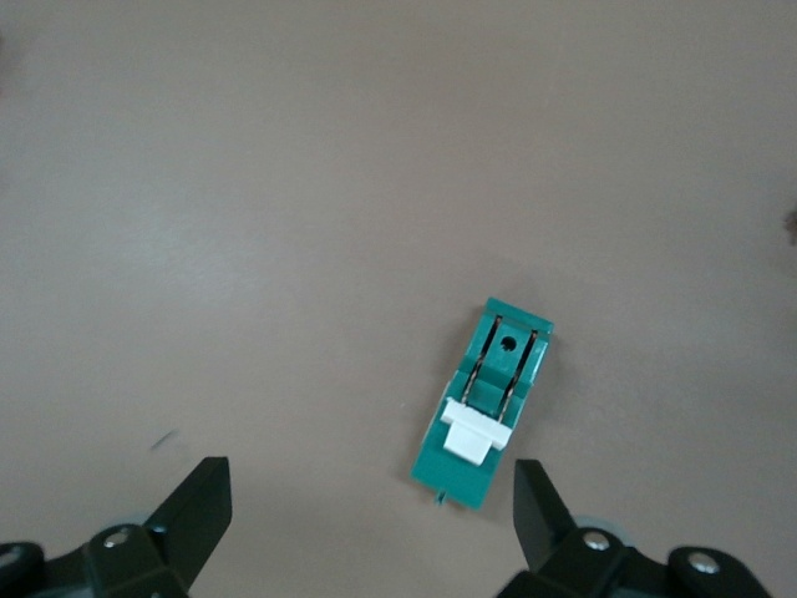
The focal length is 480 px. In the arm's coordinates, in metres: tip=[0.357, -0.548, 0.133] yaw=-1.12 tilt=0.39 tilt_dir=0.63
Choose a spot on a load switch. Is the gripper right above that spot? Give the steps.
Load switch: at (482, 404)
Spot straight below the gripper: (404, 471)
Offset right in the picture ≈ 0.048 m
Offset up in the picture ≈ 0.037 m
Picture right, in the arm's axes = (cos(yaw), sin(yaw)) = (cos(-1.12), sin(-1.12)) = (0.436, -0.900)
Picture up, in the arm's axes = (-sin(yaw), cos(yaw)) = (0.900, 0.436)
Move = offset right * picture right + offset up * picture up = 0.048 * (0.436, -0.900) + 0.037 * (0.900, 0.436) = (0.054, -0.027) m
Goal = tip + move = (0.357, -0.548) + (0.054, -0.027) = (0.411, -0.575) m
Length of the move = sqrt(0.054^2 + (-0.027)^2) = 0.060 m
Lined up (within 0.02 m)? 0.060 >= 0.02, so no
